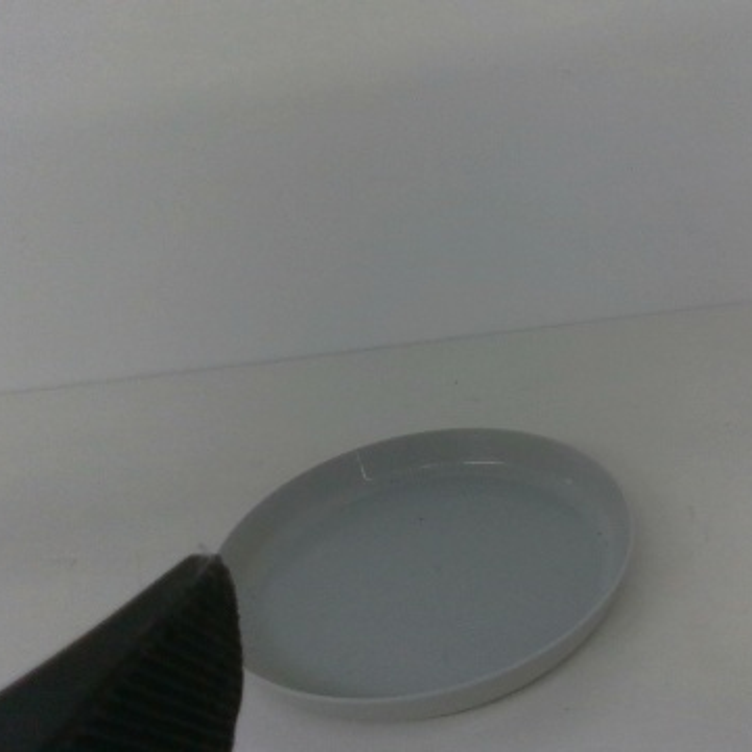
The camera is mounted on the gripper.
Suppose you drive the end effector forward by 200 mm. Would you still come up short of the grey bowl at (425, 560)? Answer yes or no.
yes

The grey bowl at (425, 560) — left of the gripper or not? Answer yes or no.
yes

